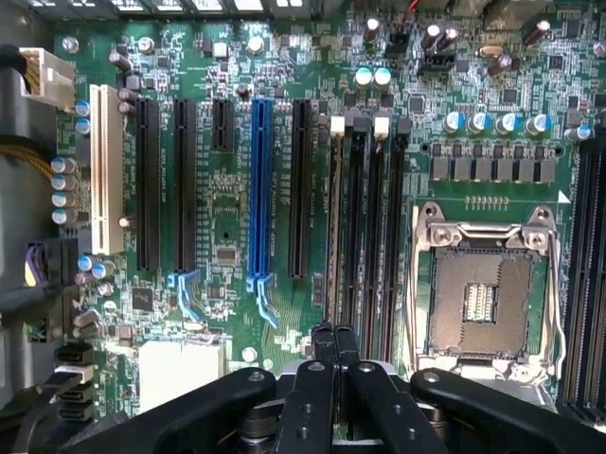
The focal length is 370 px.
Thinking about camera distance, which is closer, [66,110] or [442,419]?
[442,419]

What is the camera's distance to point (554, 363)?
193 millimetres

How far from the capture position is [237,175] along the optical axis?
0.649 ft

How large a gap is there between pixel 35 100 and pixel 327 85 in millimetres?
152

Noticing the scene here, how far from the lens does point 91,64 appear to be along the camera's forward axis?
0.647ft

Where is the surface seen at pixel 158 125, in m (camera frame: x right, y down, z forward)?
(-0.077, -0.056, 0.198)

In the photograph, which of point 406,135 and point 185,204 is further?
point 185,204

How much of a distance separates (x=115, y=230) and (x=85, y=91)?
7.7 centimetres

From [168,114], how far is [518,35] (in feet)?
0.598

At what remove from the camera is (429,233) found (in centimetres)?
19.1

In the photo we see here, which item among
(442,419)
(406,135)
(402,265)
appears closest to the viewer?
(442,419)

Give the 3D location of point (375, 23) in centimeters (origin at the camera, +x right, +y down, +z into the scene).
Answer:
(3.4, -9.8, 17.4)

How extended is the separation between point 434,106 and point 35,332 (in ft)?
0.733

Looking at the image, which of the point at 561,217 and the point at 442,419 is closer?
the point at 442,419

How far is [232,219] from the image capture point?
20.0cm

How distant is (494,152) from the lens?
18.7 centimetres

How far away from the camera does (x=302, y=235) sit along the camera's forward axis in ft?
0.630

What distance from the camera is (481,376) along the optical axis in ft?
0.631

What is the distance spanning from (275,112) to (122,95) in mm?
77

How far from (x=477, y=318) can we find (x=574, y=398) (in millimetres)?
65

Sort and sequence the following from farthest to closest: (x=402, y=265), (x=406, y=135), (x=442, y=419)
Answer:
(x=402, y=265)
(x=406, y=135)
(x=442, y=419)

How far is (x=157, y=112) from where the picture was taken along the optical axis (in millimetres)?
195

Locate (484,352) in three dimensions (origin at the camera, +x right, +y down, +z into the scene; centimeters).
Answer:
(9.5, 6.4, 19.4)
